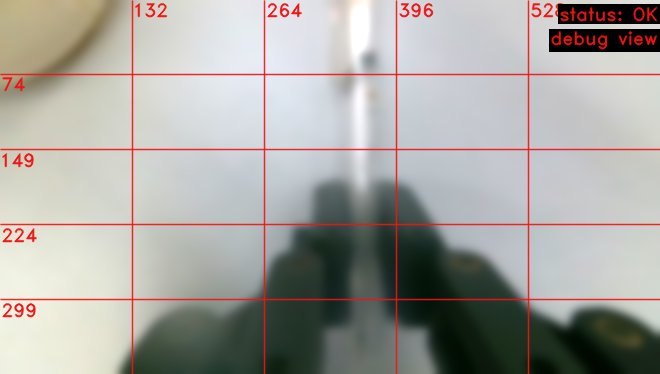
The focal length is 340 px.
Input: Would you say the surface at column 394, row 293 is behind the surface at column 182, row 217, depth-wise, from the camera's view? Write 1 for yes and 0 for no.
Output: 0
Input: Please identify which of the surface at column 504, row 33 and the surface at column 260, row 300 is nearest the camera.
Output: The surface at column 260, row 300.
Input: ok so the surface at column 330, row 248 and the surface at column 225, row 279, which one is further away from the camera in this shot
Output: The surface at column 225, row 279.
